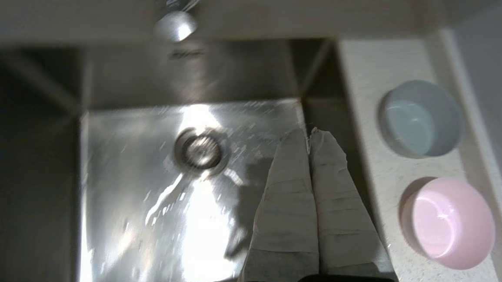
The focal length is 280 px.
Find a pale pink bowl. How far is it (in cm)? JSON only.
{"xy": [451, 223], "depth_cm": 41.9}
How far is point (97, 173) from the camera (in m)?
0.57
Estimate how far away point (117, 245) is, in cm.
53.7
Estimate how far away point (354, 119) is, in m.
0.45
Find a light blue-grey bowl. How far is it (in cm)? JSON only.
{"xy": [419, 118], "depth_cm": 46.2}
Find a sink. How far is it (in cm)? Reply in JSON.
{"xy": [130, 243], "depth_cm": 54.2}
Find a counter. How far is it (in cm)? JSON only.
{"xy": [383, 182], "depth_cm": 42.2}
